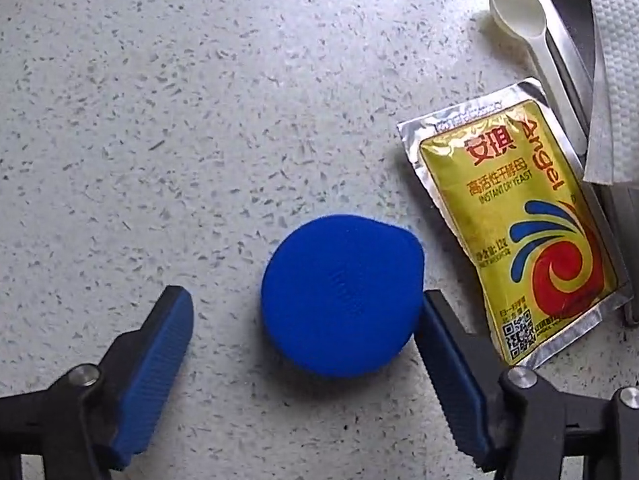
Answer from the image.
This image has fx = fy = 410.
> the round blue lid @ (340, 292) broader than 0.1m
no
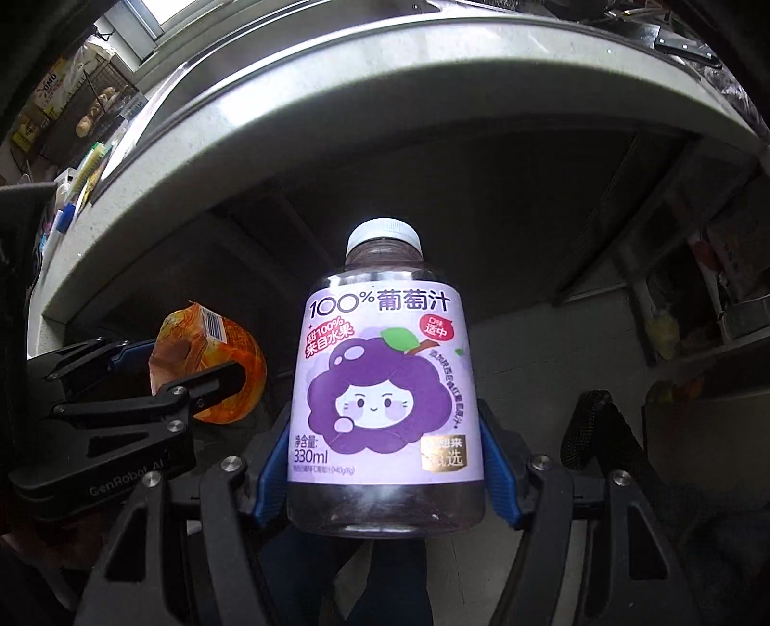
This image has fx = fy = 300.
> the grape juice bottle @ (386, 440) broader than 0.042m
yes
